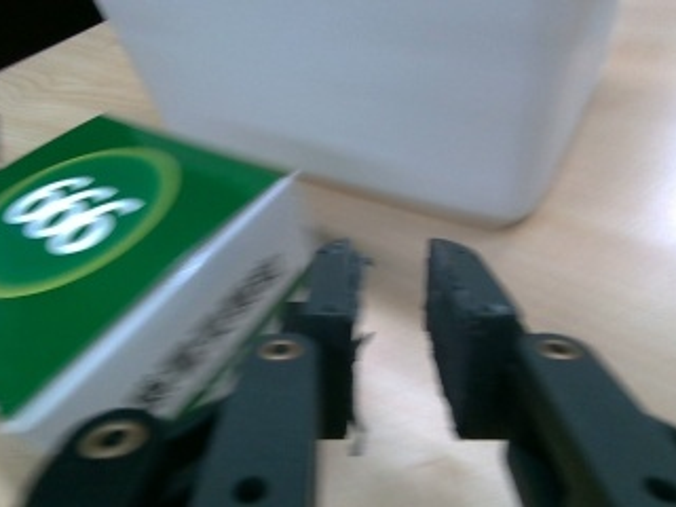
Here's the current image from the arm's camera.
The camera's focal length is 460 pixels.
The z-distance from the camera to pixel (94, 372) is 8.9 cm.
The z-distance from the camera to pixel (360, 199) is 21.9 cm.
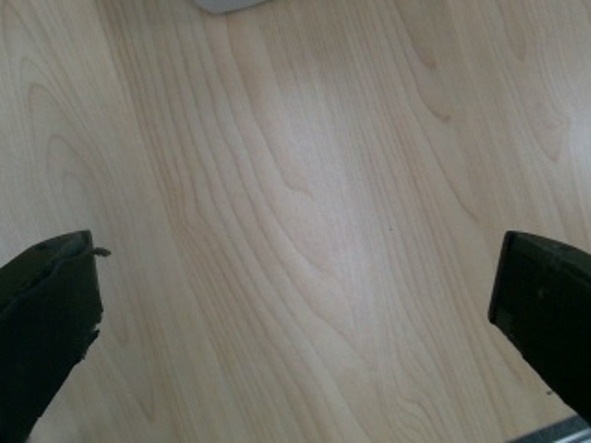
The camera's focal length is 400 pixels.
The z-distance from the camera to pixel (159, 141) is 22.2 cm.
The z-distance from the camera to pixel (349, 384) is 25.3 cm.
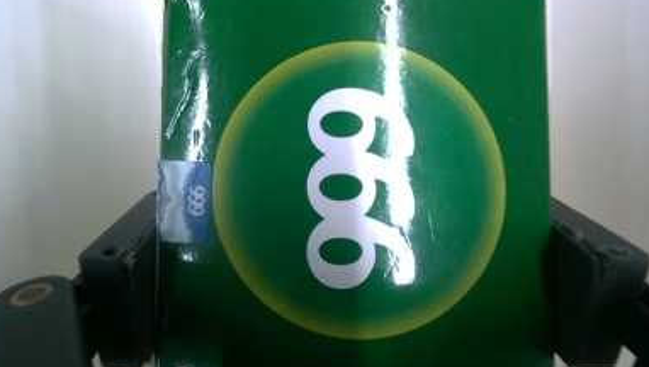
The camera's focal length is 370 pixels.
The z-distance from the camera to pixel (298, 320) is 7.2 cm.
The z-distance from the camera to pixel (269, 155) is 7.2 cm.
